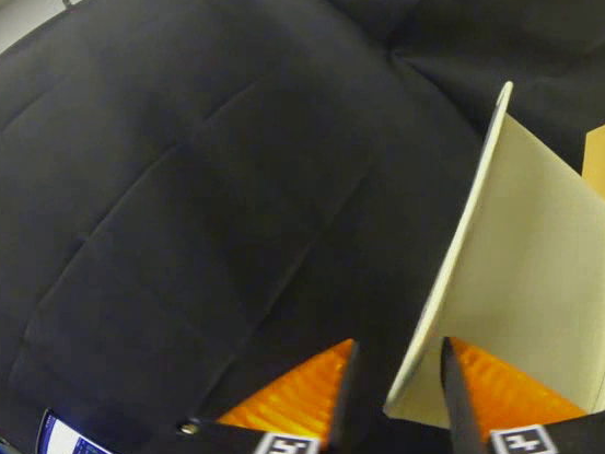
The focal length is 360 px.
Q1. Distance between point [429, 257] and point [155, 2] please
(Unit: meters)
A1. about 0.951 m

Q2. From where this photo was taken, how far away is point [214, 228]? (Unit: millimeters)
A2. about 621 mm

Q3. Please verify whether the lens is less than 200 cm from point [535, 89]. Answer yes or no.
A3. yes

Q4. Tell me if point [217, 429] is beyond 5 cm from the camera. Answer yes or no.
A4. yes

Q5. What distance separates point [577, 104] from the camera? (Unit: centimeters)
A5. about 63.3 cm

